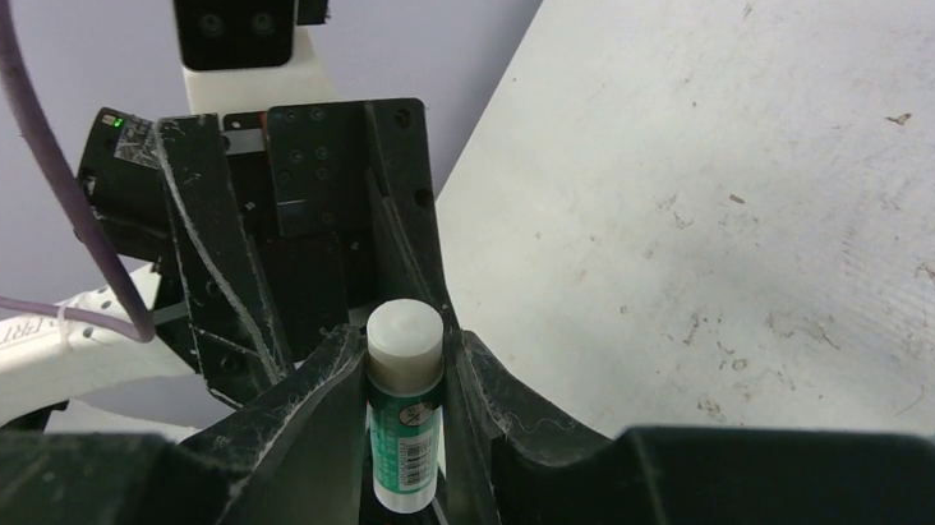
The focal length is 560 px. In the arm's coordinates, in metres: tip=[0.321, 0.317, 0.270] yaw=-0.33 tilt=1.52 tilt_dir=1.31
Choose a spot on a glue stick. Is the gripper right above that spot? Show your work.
Glue stick: pixel (402, 322)
Going straight down, the gripper lands at: (853, 479)
Gap right in the image ≈ 0.018 m (measured parallel to the ground, though from here the point appears left of the landing spot)
Gap up in the image ≈ -0.007 m (measured parallel to the ground, though from here the point appears above the landing spot)
Image right, in the arm's axes = (cos(yaw), sin(yaw)) = (cos(-0.33), sin(-0.33)) = (0.946, -0.324)
Image up, in the arm's axes = (-sin(yaw), cos(yaw)) = (0.324, 0.946)
Move = gap right · image right + gap up · image up = 0.018 · (0.946, -0.324) + (-0.007) · (0.324, 0.946) = (0.015, -0.012) m
Target = tip + move = (0.321, 0.317) + (0.015, -0.012) = (0.336, 0.305) m
Distance to move = √(0.015² + (-0.012)²) = 0.019 m
Lined up (within 0.02 m)? 0.019 < 0.02, so yes
